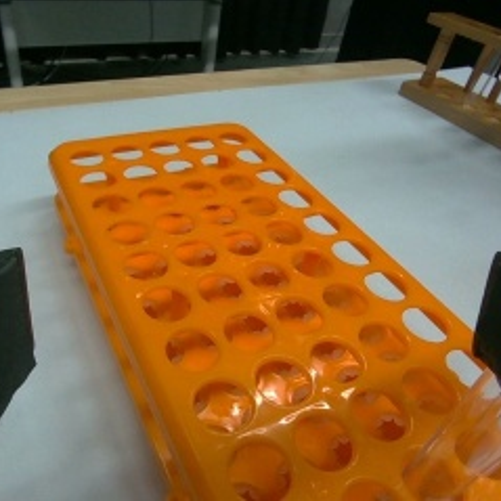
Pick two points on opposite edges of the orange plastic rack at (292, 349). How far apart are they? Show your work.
Real size ≈ 12.5 cm
Opposite edges: (122, 368), (389, 258)
Apparent size = √((389 − 122)² + (368 − 258)²) = 289 px
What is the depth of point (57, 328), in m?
0.216
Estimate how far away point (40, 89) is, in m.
0.465
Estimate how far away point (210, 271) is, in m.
0.185
